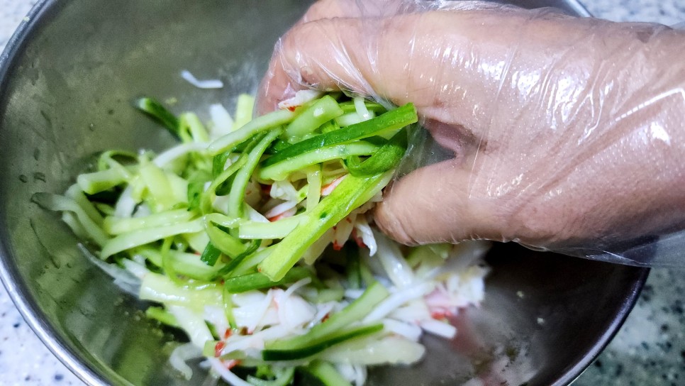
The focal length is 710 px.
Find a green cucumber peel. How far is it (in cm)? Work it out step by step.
Position in the image: (349, 133)
Edge pixels: (262, 164), (415, 113)
Apparent span = sqrt((415 - 262)^2 + (164 - 113)^2) = 161 px
Physical span ≈ 6.3 cm
Depth = focal length * physical span / apparent span = 710 * 6.3 / 161 = 27.8 cm
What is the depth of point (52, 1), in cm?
30.5
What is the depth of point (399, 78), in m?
0.27
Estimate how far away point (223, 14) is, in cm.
37.8
